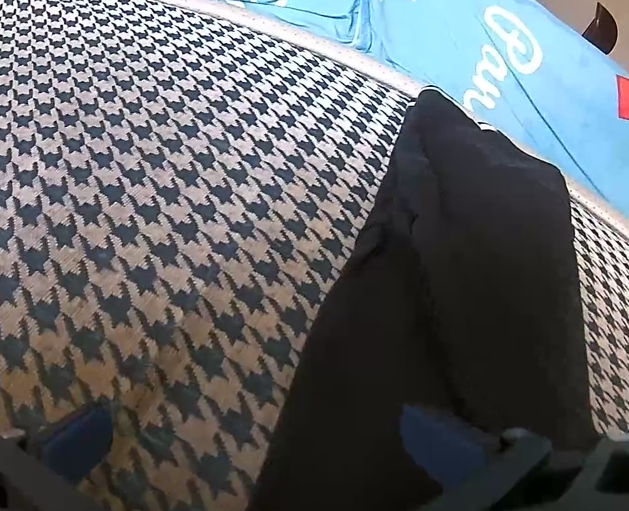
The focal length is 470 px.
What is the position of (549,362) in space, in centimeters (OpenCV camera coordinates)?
(15.4, 6.6, 26.9)

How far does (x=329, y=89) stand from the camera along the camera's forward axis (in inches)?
16.51

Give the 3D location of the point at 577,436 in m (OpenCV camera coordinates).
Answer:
(0.166, 0.106, 0.238)

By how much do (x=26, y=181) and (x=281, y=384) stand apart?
0.178m

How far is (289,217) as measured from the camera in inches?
10.89

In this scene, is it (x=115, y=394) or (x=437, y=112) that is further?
(x=437, y=112)

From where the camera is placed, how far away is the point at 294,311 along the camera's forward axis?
0.225 metres

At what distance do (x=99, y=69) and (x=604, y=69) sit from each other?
550 millimetres

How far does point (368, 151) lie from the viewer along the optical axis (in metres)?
0.364

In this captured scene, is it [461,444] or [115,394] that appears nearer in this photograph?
[461,444]

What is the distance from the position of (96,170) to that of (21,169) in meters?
0.045

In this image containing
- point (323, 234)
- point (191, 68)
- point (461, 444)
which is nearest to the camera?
point (461, 444)

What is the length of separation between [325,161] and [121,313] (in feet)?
0.648

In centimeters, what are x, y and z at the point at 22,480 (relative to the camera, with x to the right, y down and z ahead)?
(-4.8, 3.7, 6.0)

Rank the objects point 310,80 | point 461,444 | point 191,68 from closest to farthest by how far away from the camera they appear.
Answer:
1. point 461,444
2. point 191,68
3. point 310,80

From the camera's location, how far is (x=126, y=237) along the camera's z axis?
0.726 ft

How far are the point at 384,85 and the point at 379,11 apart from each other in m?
0.092

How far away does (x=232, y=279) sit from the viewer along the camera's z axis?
8.88 inches

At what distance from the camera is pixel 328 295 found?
9.32 inches

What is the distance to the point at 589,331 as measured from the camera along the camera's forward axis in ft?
1.055

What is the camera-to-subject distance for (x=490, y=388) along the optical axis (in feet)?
0.782

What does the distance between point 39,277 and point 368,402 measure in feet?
0.528

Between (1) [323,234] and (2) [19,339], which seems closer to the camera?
(2) [19,339]
